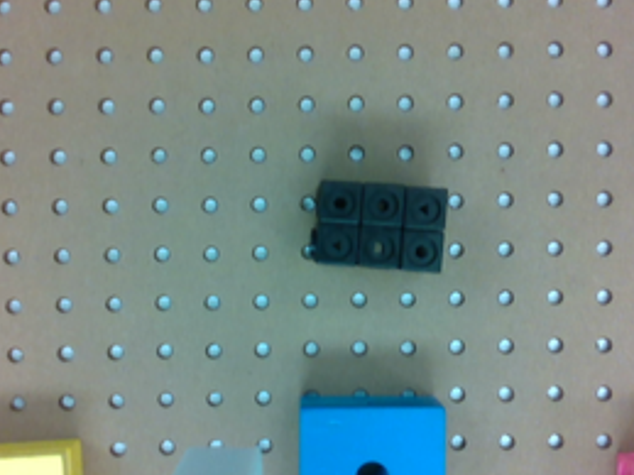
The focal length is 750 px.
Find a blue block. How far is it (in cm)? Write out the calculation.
Location: (370, 451)
Edges: (299, 472), (444, 472)
Size in pixels = 444 − 299 = 145 px
True size ≈ 6.9 cm
Depth = focal length × true size / size in pixels = 750 × 6.9 / 145 = 35.7 cm
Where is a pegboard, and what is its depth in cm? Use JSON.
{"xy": [121, 148], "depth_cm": 38.3}
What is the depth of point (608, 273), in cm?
38.8
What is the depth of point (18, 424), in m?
0.39
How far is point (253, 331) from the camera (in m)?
0.39
